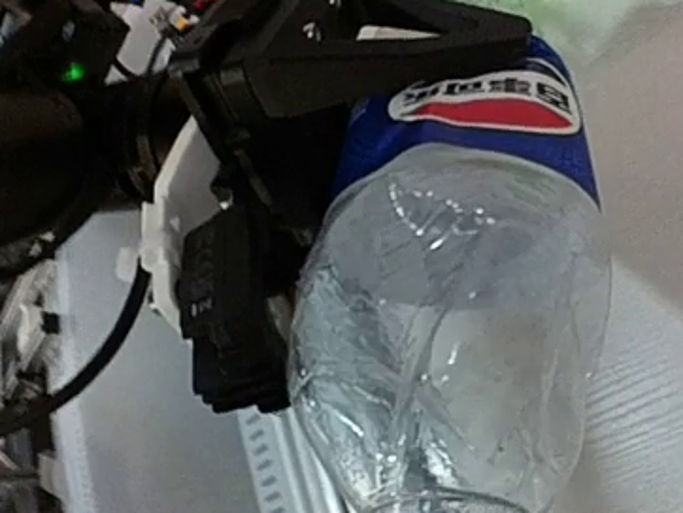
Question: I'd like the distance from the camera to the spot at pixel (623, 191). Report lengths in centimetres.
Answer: 26.3

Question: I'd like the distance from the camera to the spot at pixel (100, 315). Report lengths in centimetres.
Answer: 68.8

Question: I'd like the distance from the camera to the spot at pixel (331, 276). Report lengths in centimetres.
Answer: 12.4

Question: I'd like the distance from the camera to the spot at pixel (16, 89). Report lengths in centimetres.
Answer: 22.4

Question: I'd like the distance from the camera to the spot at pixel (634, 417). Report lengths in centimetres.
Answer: 24.3

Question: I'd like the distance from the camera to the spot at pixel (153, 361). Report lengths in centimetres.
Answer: 57.2

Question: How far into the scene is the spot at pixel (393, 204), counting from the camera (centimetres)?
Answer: 12.5

